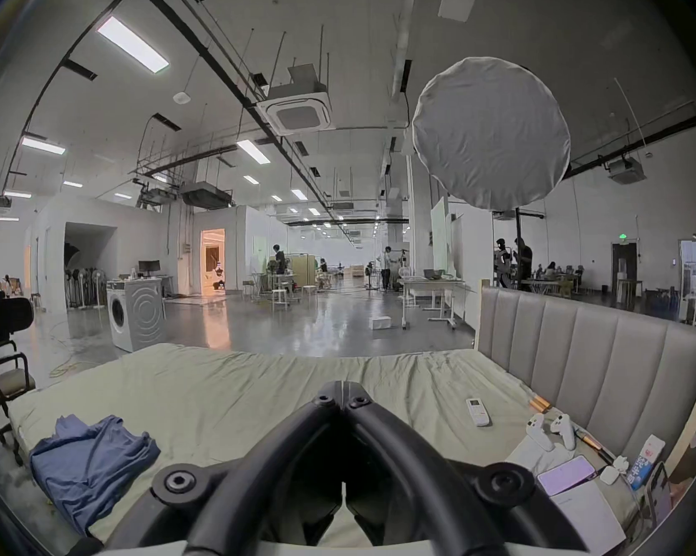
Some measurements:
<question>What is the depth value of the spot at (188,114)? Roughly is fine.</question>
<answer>443 centimetres</answer>
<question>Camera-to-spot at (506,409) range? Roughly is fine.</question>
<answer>57 centimetres</answer>
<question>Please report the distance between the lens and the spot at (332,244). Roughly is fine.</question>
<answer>799 centimetres</answer>
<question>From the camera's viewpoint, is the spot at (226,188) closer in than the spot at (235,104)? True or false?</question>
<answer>False</answer>
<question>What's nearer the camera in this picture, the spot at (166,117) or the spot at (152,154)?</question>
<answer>The spot at (166,117)</answer>
